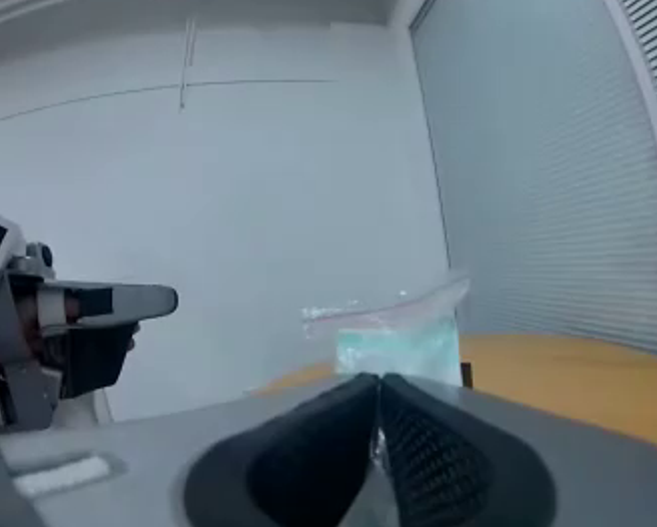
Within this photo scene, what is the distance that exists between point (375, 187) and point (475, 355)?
4.108 feet

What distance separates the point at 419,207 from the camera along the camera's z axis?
1.709 metres

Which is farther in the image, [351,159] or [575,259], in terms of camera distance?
[351,159]

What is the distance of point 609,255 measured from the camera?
62.6cm

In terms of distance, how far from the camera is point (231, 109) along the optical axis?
67.15 inches

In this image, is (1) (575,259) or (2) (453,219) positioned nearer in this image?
(1) (575,259)

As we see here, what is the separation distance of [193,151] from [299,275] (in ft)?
3.156

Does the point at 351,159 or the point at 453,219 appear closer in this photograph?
the point at 453,219

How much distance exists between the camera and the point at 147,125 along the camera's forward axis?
5.397 ft

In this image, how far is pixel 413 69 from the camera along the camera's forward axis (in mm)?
1582

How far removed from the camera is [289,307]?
1708 mm

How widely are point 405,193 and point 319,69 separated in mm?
1020

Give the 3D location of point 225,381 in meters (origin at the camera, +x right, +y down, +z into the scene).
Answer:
(-0.581, 0.659, 1.656)

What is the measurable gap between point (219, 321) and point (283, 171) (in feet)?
3.021

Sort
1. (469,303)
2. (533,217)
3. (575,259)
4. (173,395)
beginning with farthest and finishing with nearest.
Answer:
(173,395) → (469,303) → (533,217) → (575,259)

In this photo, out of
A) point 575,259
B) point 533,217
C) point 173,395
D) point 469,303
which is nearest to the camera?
point 575,259

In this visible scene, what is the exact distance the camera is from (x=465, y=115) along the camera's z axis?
119.2 centimetres

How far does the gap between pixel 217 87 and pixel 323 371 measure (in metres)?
1.771

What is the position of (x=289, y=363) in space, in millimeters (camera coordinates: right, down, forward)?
(-225, 562, 1698)

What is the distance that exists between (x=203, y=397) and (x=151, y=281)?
2.293 feet

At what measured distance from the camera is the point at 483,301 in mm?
1281

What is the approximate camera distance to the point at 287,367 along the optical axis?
5.565ft

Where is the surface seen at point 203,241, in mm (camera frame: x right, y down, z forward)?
(-701, -113, 1669)
